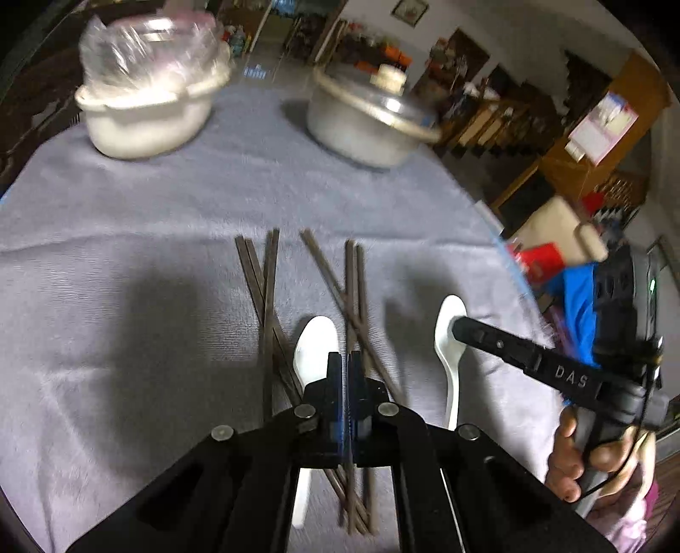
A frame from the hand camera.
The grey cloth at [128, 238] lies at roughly 16 cm from the camera.
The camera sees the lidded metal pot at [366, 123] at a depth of 28 cm.
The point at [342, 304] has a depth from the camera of 22 cm.
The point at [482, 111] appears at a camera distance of 210 cm.
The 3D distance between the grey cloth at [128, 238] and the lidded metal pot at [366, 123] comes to 30 cm.
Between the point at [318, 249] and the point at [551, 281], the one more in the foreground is the point at [318, 249].
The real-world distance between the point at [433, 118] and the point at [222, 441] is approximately 45 cm.
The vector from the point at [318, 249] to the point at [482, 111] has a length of 319 cm.
